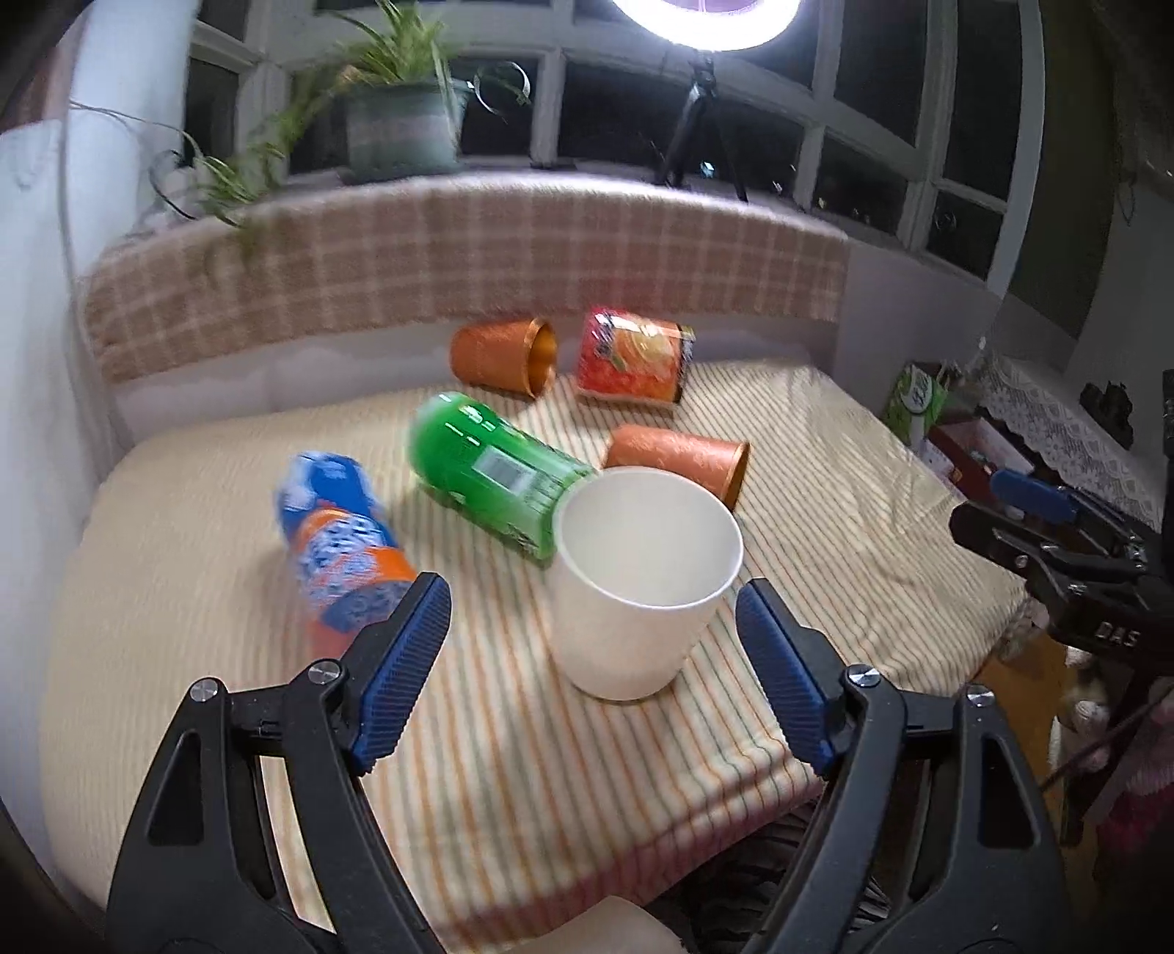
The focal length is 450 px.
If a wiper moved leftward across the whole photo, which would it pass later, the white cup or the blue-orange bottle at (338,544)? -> the blue-orange bottle
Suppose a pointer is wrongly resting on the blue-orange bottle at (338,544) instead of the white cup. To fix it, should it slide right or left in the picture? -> right
